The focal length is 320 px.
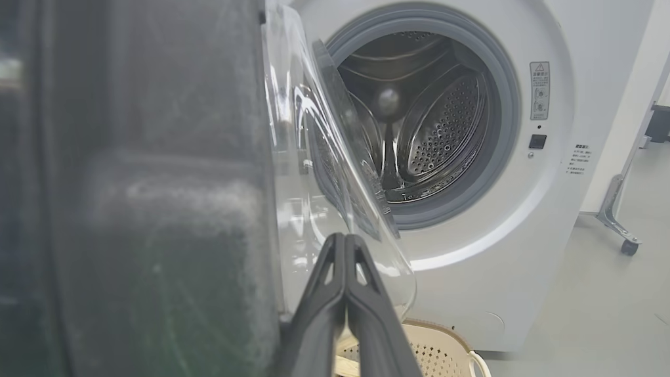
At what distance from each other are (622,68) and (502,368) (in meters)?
0.590

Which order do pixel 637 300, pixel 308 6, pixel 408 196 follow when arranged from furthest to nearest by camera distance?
pixel 637 300 → pixel 408 196 → pixel 308 6

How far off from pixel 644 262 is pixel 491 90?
3.510 ft

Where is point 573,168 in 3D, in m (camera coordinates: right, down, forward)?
(0.368, -0.031, 0.484)

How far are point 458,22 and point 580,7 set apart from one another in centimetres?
15.1

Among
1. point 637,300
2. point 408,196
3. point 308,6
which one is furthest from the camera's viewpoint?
point 637,300

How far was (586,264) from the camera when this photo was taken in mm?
1011

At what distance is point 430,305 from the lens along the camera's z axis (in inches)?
23.65

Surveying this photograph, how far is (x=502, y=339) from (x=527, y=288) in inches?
5.35

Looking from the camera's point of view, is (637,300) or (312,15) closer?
(312,15)

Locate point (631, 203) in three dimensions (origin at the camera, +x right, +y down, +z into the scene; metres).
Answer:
(1.438, 0.072, 1.488)

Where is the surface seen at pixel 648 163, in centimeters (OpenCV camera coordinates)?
(218.4, -18.2, 214.0)

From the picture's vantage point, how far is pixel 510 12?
1.405 feet

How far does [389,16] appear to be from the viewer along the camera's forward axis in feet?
1.455

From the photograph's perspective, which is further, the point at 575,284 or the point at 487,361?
the point at 575,284

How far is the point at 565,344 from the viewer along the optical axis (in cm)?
70.7

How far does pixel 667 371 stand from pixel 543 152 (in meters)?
0.636

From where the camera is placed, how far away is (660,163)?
2154 millimetres

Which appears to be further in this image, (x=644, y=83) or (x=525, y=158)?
(x=644, y=83)

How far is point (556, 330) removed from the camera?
0.747 m

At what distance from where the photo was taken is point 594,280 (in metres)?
0.934

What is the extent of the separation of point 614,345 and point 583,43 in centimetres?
71.7

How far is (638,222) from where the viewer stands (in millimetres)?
1301
